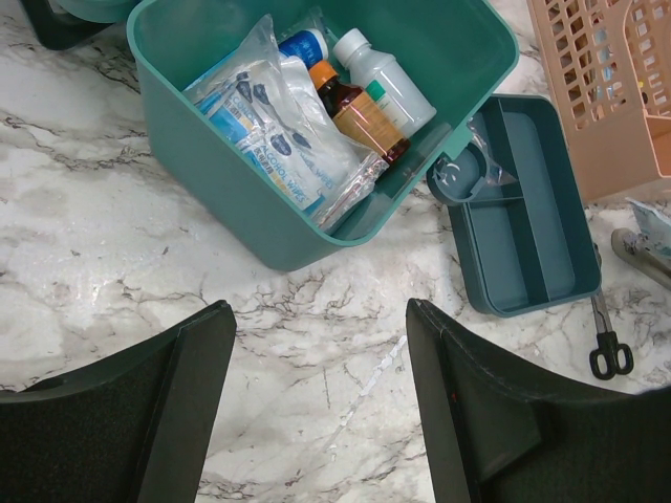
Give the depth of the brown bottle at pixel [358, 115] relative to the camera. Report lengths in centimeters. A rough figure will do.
32
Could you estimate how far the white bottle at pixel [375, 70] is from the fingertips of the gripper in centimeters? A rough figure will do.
26
